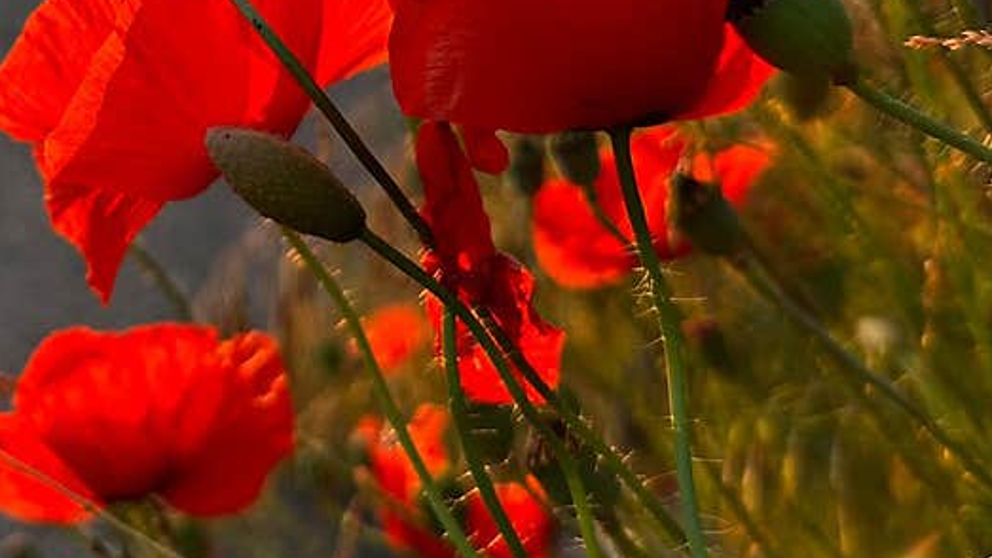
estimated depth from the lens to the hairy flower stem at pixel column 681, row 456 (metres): 0.372
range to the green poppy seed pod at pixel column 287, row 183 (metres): 0.389
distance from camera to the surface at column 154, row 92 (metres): 0.413
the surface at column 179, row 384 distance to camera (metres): 0.507
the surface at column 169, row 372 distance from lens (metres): 0.507
